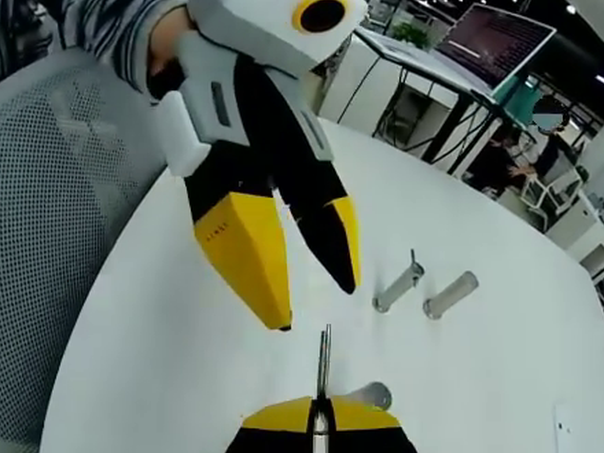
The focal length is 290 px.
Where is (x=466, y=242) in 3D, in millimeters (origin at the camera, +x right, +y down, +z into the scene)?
(247, 16, 390)

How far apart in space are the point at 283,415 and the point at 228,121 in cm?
10.9

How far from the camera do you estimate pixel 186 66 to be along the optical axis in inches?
3.89

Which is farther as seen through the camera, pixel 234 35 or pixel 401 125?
pixel 401 125

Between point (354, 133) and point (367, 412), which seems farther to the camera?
point (354, 133)

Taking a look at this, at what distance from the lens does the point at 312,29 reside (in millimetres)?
119

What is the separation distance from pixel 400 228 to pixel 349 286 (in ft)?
0.77

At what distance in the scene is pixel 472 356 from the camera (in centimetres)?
25.4

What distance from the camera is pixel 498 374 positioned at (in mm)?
247

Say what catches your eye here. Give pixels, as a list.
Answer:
- cotter pin (324, 352)

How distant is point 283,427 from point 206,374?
12.4cm

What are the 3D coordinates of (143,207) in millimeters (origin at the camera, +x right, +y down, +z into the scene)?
(-153, -23, 253)

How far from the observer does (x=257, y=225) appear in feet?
0.32

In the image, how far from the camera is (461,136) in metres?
1.75

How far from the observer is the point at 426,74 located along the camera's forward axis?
434 millimetres

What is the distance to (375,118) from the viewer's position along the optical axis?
6.037 feet

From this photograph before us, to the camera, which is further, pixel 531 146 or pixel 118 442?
pixel 531 146

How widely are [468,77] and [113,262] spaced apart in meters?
0.70
